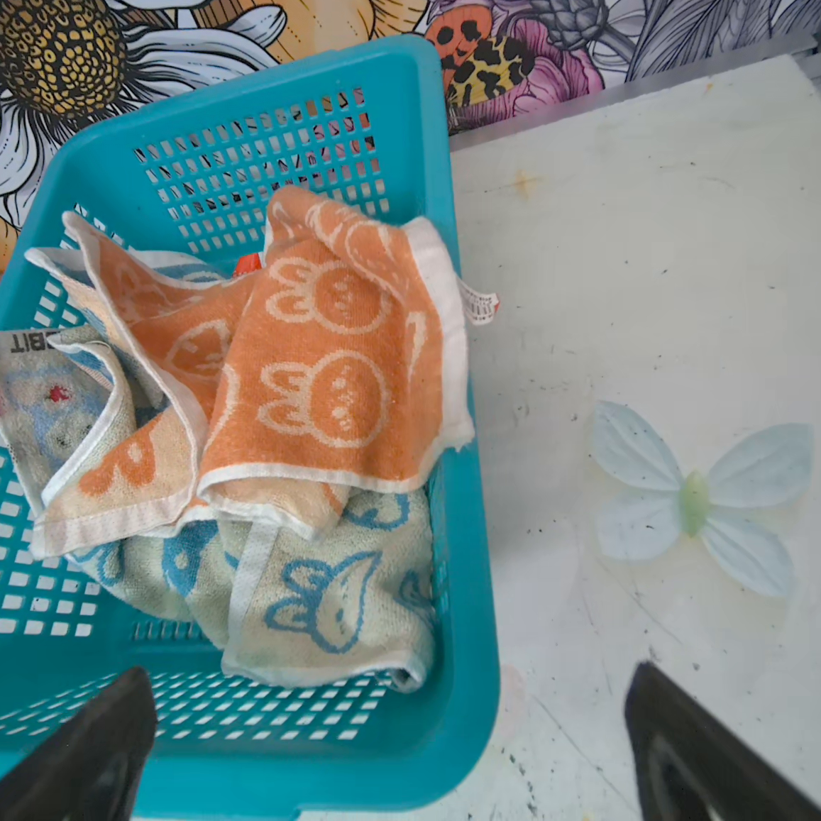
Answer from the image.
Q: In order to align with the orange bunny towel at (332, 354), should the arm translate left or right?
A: left
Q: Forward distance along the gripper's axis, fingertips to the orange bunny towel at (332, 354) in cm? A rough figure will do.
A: 17
